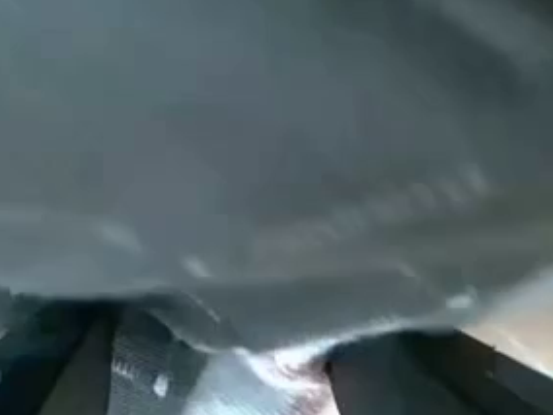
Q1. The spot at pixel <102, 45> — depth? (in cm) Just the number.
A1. 9

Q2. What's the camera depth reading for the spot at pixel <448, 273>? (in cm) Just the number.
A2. 10

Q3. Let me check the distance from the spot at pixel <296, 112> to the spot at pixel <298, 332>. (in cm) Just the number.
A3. 4

